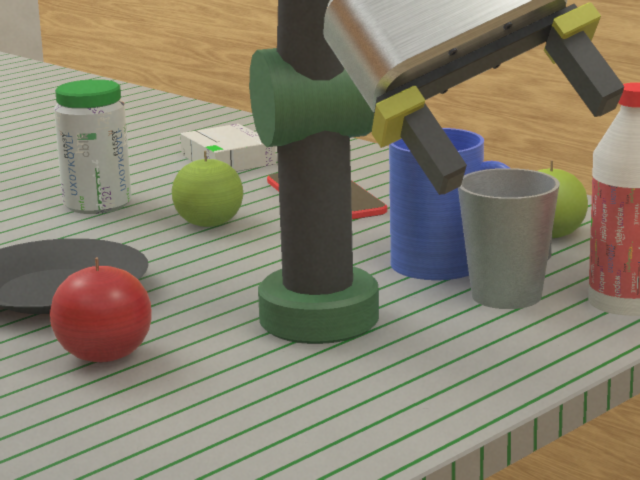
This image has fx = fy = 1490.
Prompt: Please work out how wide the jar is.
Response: 7 centimetres

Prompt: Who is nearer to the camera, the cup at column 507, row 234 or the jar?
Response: The cup

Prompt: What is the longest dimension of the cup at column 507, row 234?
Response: 12 centimetres

